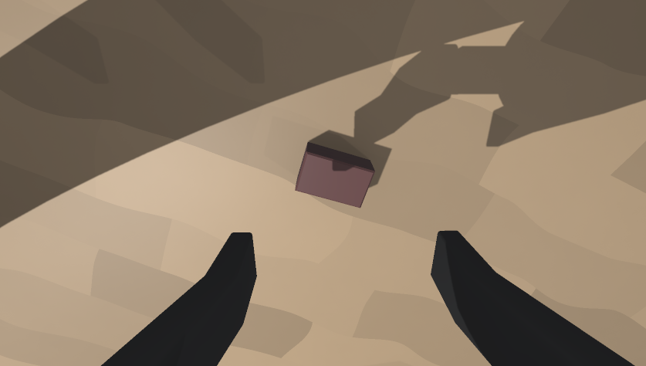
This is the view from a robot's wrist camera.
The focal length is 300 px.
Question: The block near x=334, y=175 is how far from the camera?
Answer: 18.7cm

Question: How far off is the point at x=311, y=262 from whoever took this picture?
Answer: 24.2cm

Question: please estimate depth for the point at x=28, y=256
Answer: 23.8cm

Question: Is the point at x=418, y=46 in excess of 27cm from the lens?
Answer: no

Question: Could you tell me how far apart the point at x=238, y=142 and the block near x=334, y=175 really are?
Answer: 6.8cm

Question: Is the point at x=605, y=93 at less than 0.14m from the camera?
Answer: no

